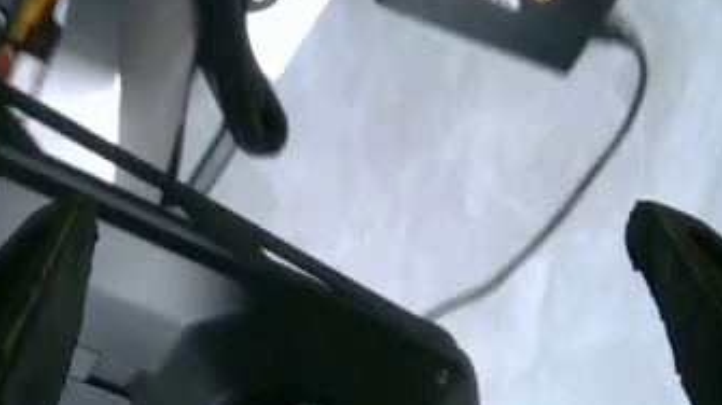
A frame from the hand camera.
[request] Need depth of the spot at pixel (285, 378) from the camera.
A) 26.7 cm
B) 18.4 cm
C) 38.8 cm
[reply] A) 26.7 cm
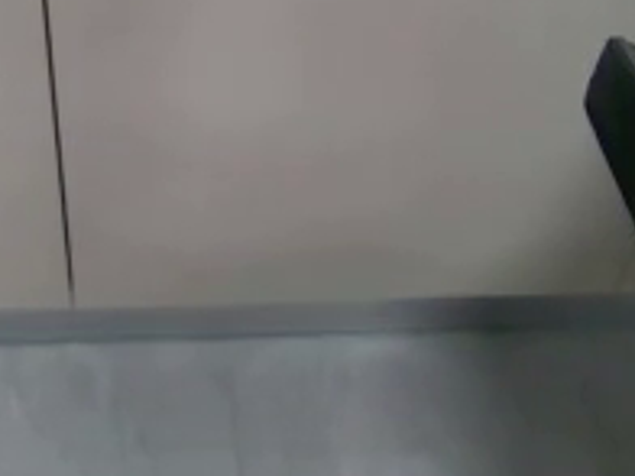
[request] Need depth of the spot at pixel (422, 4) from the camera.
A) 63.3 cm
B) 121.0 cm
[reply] A) 63.3 cm
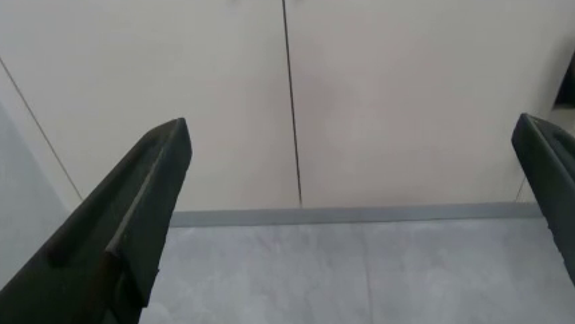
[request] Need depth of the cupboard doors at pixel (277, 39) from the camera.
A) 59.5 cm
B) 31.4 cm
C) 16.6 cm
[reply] A) 59.5 cm
